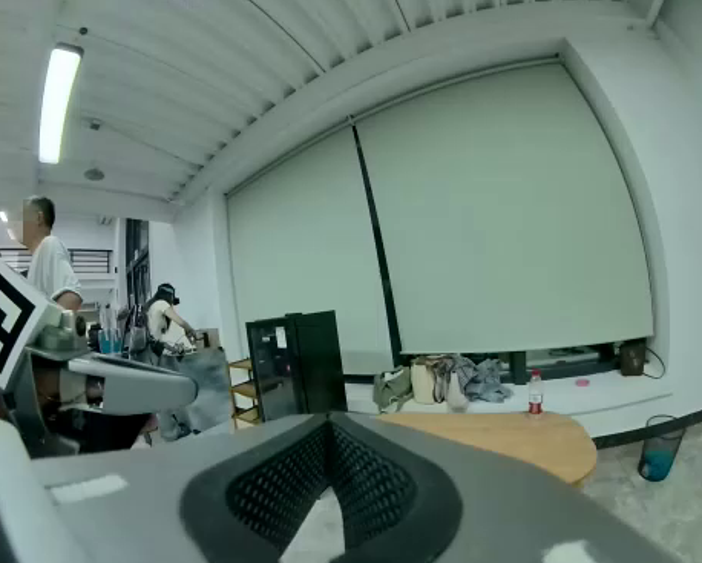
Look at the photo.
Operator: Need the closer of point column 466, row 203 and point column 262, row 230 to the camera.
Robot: point column 466, row 203
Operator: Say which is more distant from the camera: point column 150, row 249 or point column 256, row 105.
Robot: point column 150, row 249
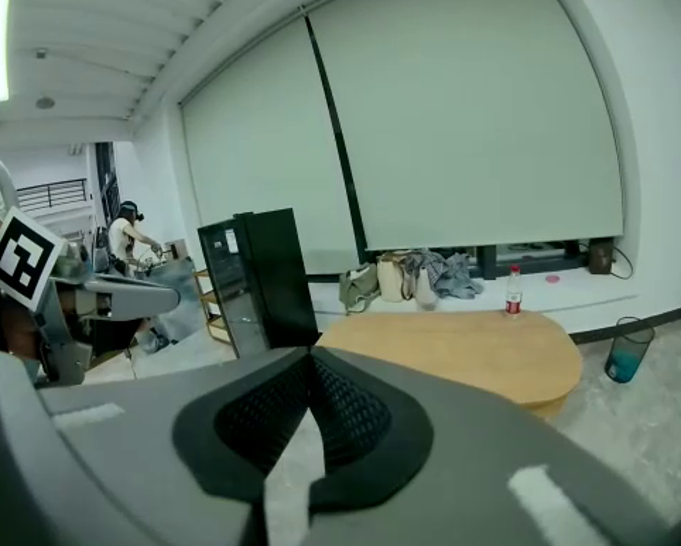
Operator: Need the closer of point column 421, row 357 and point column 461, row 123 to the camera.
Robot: point column 421, row 357
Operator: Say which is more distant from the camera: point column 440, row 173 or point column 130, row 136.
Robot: point column 130, row 136
